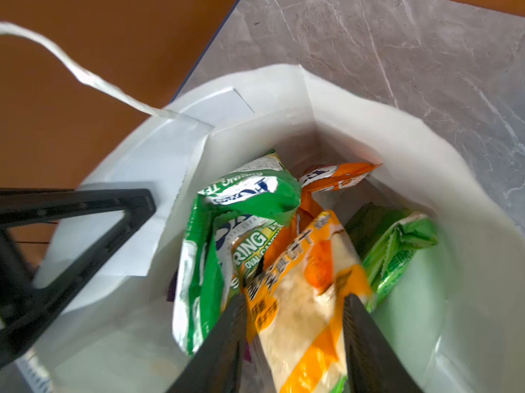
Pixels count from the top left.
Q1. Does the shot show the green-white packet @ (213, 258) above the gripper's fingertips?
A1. Yes

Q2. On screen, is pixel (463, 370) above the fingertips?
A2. No

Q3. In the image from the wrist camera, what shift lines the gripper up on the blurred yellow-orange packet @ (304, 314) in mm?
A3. Right by 5 mm; down by 34 mm

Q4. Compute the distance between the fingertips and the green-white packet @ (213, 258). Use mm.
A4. 59 mm

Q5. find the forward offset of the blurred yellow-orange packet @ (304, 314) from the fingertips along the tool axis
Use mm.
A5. 21 mm

